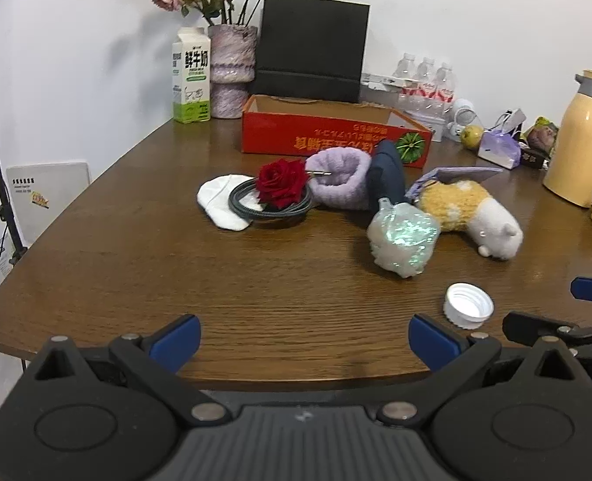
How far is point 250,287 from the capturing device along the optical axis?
9.97 inches

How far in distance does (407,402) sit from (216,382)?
145 mm

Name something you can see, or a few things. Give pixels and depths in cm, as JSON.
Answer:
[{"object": "red rose", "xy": [282, 183], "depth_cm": 32.8}, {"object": "white cloth", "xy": [220, 203], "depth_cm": 33.4}]

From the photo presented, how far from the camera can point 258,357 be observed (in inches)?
7.73

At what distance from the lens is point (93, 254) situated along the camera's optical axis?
0.868ft

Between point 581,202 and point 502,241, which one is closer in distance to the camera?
point 502,241

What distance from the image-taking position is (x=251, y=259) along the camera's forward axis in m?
0.282

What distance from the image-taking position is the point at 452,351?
9.7 centimetres

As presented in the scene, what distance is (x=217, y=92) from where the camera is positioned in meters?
0.734

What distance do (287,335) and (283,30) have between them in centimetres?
71.8

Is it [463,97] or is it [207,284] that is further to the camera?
[463,97]

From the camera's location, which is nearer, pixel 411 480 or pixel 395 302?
pixel 411 480

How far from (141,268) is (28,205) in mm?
1145

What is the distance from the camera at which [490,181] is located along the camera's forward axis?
0.557 meters

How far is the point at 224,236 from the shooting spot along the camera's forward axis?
1.022 feet

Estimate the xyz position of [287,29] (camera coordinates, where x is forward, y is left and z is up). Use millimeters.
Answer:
(658, 25, 500)

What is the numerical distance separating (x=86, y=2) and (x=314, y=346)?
1091 mm

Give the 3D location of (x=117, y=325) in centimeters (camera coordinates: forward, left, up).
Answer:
(20.1, 12.6, -6.0)
